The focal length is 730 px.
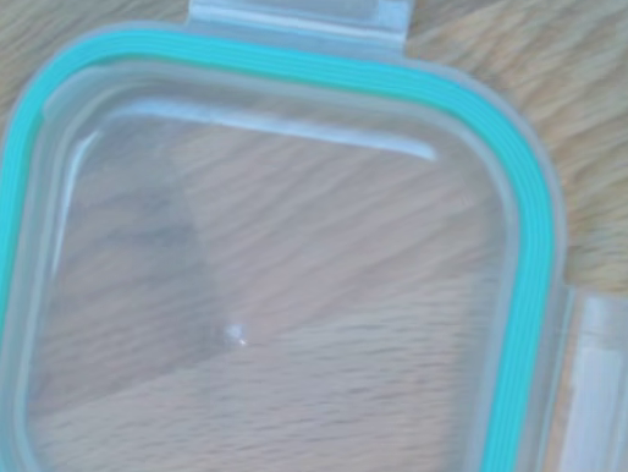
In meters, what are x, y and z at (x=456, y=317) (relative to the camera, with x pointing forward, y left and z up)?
(0.159, -0.031, -0.017)

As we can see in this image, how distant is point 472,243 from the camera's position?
15.8 cm

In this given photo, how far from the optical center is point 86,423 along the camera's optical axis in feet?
0.579

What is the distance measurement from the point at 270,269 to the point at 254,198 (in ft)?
0.054

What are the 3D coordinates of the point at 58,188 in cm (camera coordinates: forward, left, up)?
(17.6, 6.2, 1.1)

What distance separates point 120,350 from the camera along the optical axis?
174 mm

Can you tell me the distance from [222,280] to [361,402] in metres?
0.041

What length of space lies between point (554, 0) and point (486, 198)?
4.3 cm

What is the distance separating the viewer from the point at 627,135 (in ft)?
0.495

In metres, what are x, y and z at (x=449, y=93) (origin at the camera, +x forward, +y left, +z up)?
(0.154, -0.028, 0.030)

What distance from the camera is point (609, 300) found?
15.2 centimetres

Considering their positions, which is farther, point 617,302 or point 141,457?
point 141,457

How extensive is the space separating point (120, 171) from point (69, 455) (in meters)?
0.069

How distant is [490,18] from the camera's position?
0.508 feet

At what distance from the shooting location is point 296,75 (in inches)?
6.25

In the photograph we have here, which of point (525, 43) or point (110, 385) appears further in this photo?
point (110, 385)

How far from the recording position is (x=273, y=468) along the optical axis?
16.8 centimetres

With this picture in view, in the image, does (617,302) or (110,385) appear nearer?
(617,302)

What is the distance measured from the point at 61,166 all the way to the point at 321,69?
68 millimetres

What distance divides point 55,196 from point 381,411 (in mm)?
92

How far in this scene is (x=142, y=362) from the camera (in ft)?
0.569
